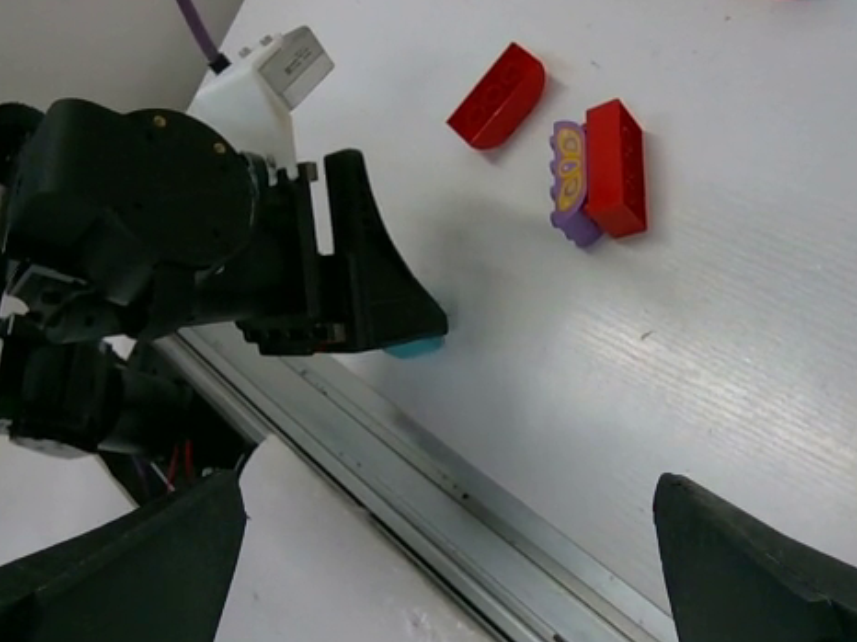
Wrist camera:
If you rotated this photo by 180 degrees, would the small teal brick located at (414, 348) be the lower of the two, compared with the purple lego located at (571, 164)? no
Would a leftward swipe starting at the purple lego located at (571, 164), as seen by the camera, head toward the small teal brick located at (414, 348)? yes
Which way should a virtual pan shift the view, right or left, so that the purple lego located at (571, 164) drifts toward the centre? right
